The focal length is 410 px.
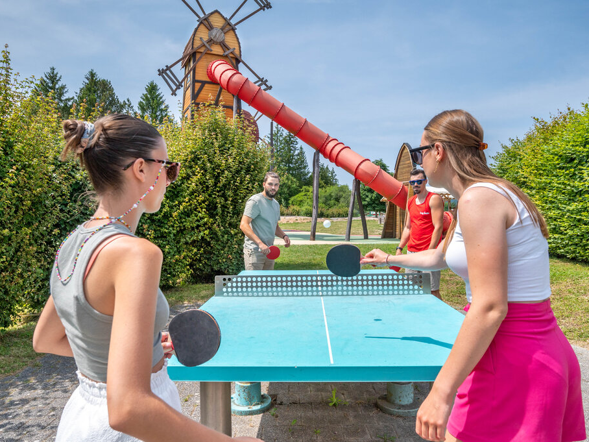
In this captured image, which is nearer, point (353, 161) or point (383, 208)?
point (353, 161)

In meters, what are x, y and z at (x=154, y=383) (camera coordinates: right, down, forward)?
(-0.43, 0.50, 1.27)

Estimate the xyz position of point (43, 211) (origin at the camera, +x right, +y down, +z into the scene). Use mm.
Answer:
(-3717, -145, 6195)

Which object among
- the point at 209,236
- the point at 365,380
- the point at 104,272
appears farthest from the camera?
the point at 209,236

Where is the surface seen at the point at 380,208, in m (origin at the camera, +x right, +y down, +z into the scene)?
(9.15, -1.32, 43.50)

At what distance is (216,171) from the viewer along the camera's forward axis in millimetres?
9997

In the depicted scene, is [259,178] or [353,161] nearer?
[259,178]

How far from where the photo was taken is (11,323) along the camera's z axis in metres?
5.59

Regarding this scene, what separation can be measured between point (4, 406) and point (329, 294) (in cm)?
318

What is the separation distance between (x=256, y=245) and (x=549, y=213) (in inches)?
329

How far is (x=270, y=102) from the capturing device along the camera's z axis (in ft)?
47.4

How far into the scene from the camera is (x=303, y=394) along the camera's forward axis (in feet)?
13.5

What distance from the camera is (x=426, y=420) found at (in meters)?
1.37

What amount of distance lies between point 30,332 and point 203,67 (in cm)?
1828

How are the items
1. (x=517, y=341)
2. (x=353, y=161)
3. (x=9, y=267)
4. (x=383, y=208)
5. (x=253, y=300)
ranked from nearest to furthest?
(x=517, y=341) < (x=253, y=300) < (x=9, y=267) < (x=353, y=161) < (x=383, y=208)

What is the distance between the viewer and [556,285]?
8.32 meters

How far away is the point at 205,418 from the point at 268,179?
443cm

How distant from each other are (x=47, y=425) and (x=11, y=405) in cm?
65

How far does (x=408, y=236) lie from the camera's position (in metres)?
6.40

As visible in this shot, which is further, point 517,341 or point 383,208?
point 383,208

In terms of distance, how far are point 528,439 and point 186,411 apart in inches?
124

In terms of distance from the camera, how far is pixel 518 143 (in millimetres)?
17030

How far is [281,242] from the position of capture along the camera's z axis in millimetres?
19240
